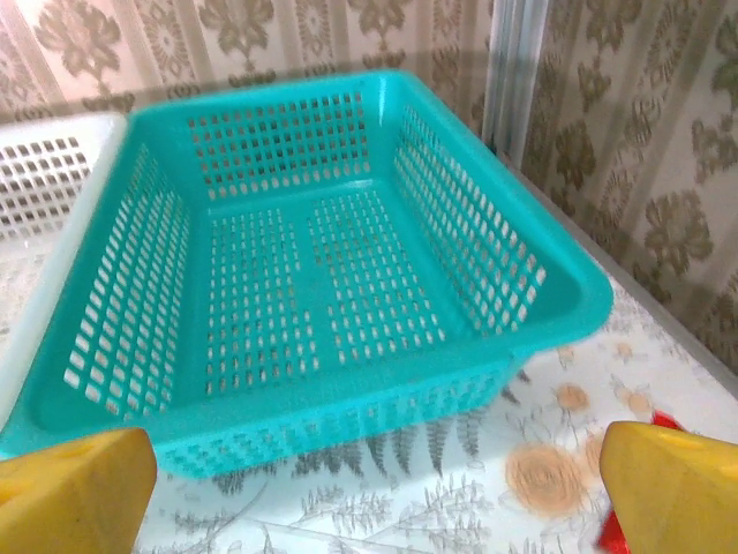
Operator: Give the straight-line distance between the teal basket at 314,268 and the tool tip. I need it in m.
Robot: Roughly 0.293 m
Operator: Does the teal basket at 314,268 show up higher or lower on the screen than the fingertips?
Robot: Higher
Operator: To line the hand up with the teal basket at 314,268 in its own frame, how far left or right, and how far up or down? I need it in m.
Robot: Left: 0.048 m, then down: 0.082 m
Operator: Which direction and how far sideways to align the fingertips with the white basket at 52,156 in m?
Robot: Left: 0.278 m
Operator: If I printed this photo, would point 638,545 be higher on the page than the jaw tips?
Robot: No
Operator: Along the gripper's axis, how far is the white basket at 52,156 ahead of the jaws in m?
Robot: Roughly 0.330 m
